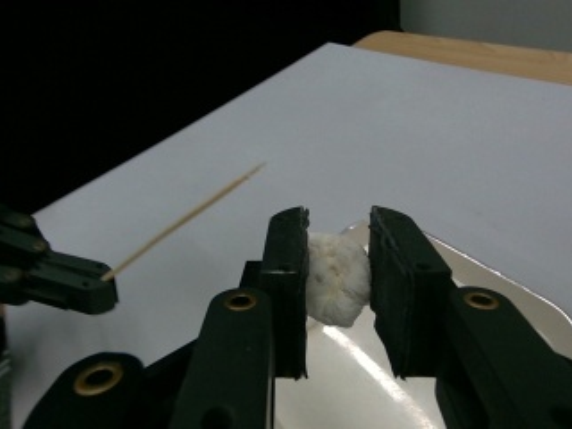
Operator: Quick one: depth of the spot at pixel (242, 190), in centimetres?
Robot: Close to 37.2 centimetres.
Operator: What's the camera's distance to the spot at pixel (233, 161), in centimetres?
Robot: Its depth is about 41.4 centimetres.
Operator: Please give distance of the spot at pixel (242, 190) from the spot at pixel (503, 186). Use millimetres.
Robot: Just about 222 millimetres.
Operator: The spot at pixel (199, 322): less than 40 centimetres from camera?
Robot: yes
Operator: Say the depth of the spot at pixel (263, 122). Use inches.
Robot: Around 18.0 inches.
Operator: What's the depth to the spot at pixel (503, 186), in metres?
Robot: The camera is 0.270 metres from the spot at pixel (503, 186).
